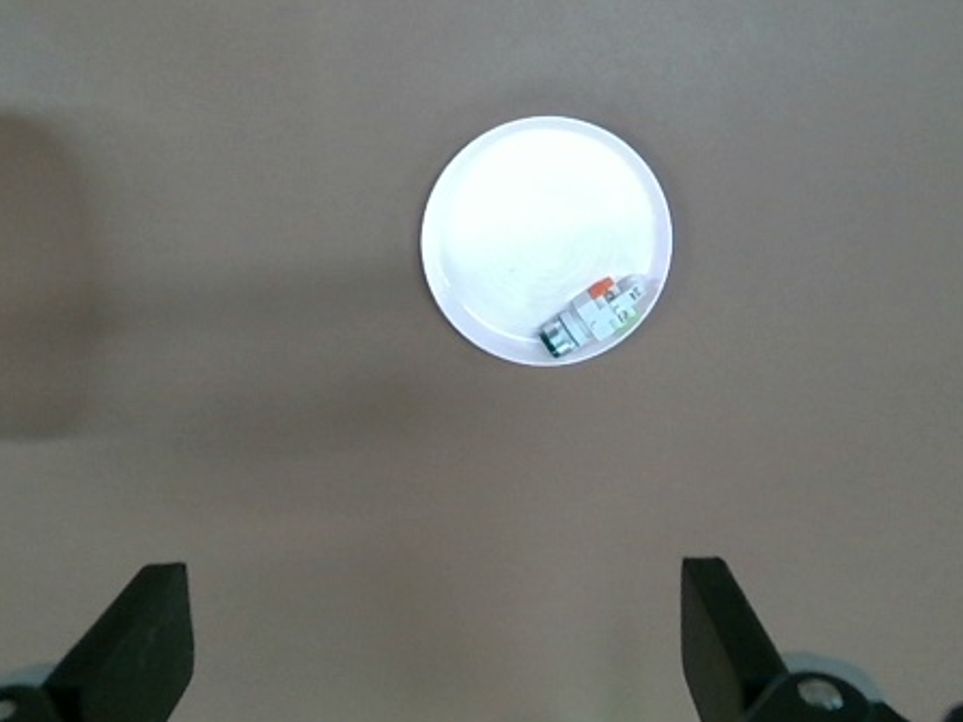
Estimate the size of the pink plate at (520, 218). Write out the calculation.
True span: about 18.5 cm
Edges: (421, 241), (671, 241)
Span in the image = 671 - 421 = 250 px
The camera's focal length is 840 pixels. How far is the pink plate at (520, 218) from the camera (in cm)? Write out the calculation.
Depth = focal length * true span / span in the image = 840 * 18.5 / 250 = 62.2 cm
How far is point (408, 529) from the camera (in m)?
0.67
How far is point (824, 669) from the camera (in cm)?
68.3
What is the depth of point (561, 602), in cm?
67.6
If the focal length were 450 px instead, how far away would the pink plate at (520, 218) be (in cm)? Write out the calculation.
Depth = focal length * true span / span in the image = 450 * 18.5 / 250 = 33.3 cm
